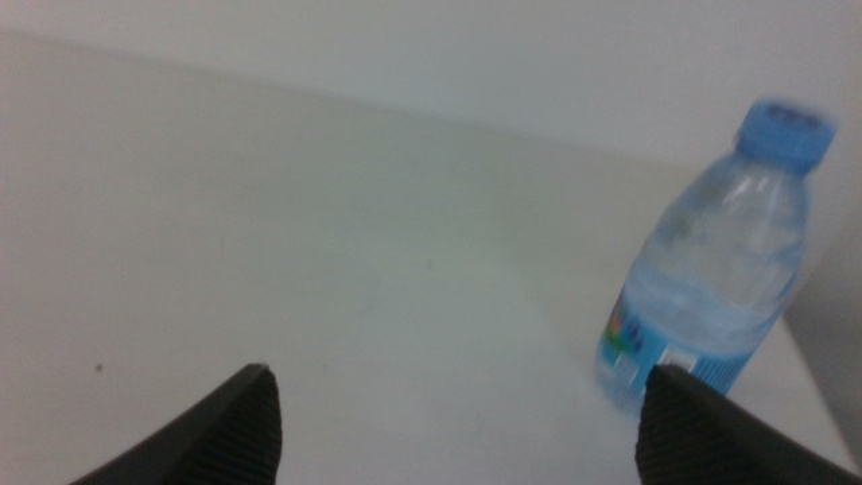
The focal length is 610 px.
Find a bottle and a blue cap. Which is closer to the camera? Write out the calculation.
Bottle: at (702, 301), depth: about 25.2 cm
Blue cap: at (785, 132), depth: about 21.4 cm
Compare the depths: 21.4 < 25.2
Closer: blue cap
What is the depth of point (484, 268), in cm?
38.1
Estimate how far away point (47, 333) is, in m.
0.293
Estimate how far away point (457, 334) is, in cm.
33.1
